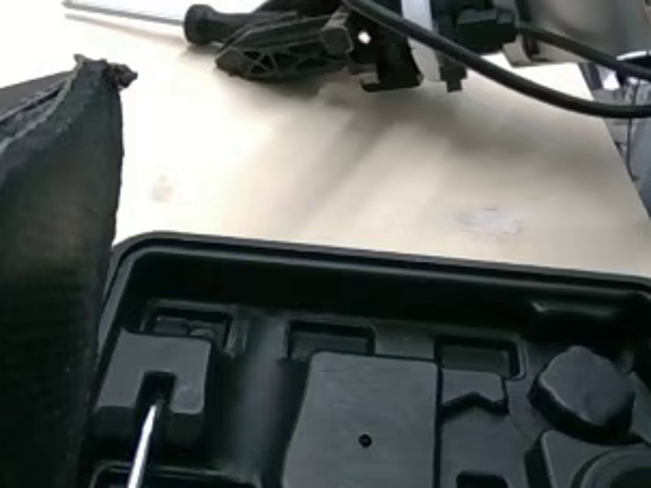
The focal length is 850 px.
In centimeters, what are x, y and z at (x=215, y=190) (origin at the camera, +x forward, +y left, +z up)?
(37.0, 4.7, 2.4)

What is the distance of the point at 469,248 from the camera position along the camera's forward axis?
1.157 ft

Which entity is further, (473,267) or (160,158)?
(160,158)

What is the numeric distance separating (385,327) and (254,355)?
1.83 inches

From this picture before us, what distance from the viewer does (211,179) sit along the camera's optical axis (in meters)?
0.375

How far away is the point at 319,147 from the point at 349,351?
0.457 ft

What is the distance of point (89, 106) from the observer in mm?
85

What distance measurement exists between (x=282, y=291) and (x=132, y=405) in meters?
0.066

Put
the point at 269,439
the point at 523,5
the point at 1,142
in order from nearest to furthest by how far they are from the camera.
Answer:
the point at 1,142
the point at 269,439
the point at 523,5

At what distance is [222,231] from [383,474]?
144 millimetres

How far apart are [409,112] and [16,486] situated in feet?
1.211

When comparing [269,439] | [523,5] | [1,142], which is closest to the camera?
[1,142]

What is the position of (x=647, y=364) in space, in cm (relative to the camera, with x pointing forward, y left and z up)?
(28.2, -10.8, -4.0)

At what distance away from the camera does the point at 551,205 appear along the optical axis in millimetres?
377

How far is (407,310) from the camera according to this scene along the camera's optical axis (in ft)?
0.963

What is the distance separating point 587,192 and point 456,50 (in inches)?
3.71

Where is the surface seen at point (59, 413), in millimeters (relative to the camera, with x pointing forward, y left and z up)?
(79, 24, -15)

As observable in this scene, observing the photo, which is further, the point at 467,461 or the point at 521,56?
the point at 521,56

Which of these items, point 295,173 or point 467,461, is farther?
point 295,173

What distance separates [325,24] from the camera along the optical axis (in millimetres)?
387

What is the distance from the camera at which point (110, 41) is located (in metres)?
0.452

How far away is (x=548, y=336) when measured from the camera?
29.2 centimetres

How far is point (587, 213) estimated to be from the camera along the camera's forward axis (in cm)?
37.3
